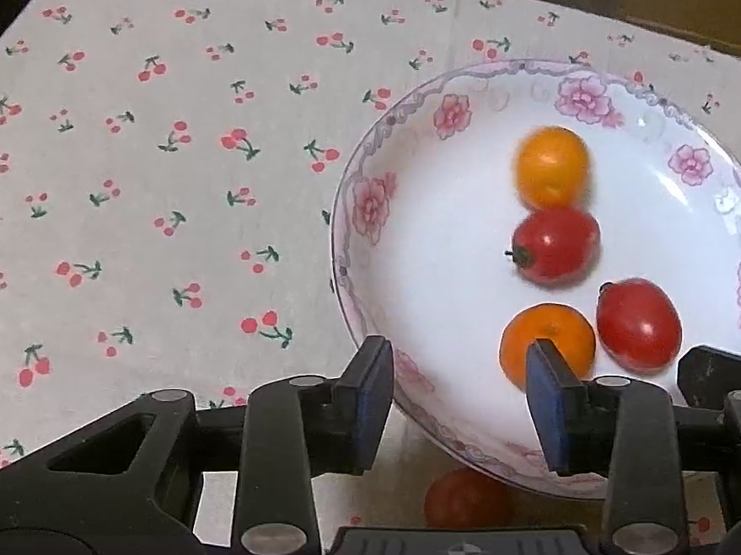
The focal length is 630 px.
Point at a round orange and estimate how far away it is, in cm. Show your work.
Position in the image: (551, 158)
Edge pixels: (514, 167), (588, 167)
Span in the image = 588 - 514 = 74 px
True span ≈ 3.1 cm
Depth = focal length * true span / span in the image = 630 * 3.1 / 74 = 26.4 cm
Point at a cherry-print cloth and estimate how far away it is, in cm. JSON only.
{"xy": [107, 222], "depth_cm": 23.0}
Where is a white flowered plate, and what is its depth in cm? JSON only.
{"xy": [425, 215], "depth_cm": 25.1}
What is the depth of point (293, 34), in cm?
30.8
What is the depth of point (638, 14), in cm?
80.1
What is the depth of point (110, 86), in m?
0.267
